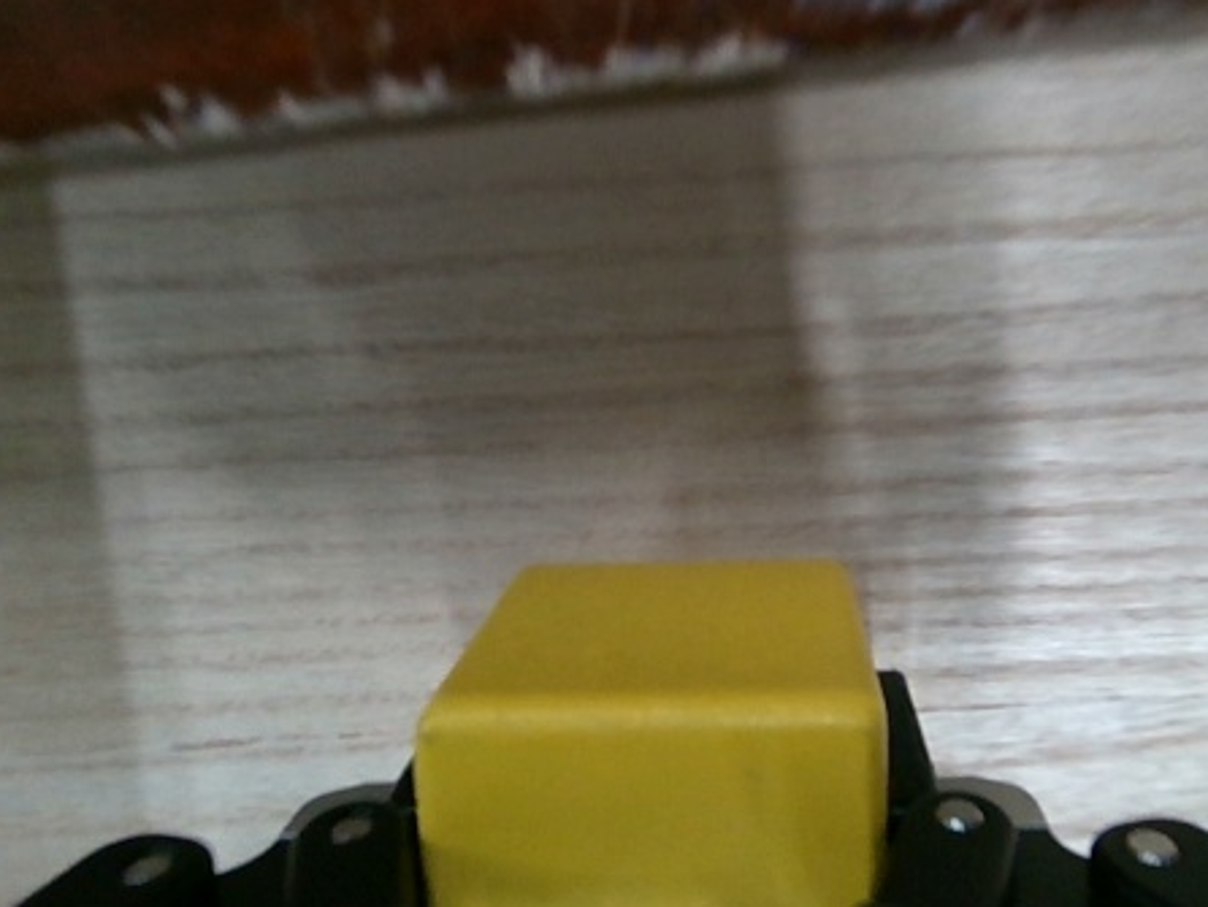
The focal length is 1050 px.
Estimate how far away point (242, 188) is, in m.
0.168
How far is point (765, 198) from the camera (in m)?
0.164
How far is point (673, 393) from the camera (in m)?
0.167
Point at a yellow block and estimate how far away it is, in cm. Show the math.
Pixel: (651, 756)
Edge pixels: (418, 772), (884, 772)
Apparent size = 884 - 418 = 466 px
Real size ≈ 5.0 cm
Depth = focal length × real size / apparent size = 1050 × 5.0 / 466 = 11.3 cm
